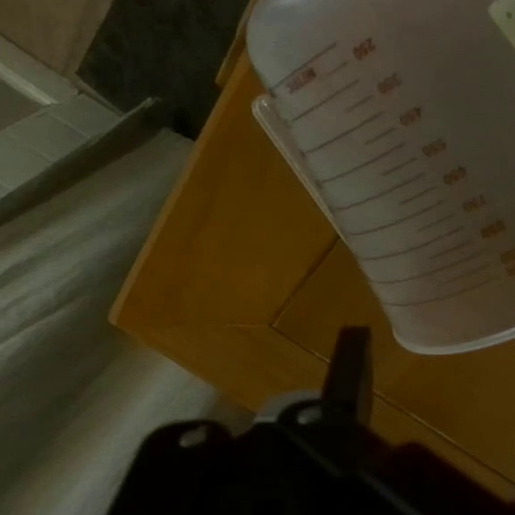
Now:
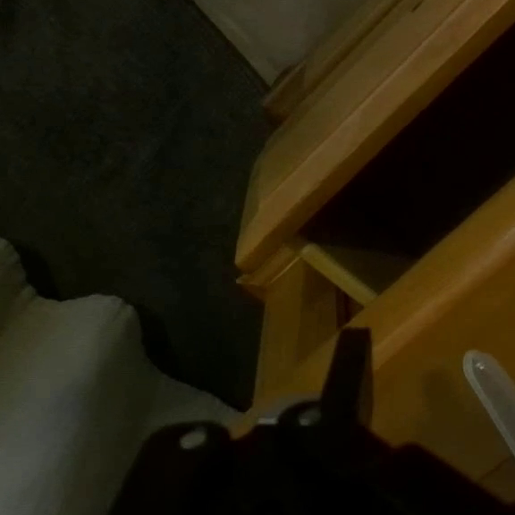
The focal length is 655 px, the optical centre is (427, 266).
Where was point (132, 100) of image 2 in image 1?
hidden
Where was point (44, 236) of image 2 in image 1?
hidden
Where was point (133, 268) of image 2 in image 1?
hidden
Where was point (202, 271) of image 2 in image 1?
hidden
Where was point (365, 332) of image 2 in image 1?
on the gripper
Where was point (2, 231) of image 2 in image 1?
hidden
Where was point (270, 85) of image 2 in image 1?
out of view
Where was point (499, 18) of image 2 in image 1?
out of view
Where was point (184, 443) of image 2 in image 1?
on the gripper
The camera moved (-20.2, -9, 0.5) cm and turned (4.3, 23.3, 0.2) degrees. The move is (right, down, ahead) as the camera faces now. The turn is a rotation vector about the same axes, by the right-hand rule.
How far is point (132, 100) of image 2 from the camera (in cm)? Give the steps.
Match in image 1: hidden, so can't triangulate
Depth by eye ~ 100.5 cm
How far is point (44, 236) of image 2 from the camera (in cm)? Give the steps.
Match in image 1: hidden, so can't triangulate
Depth by eye ~ 109.2 cm
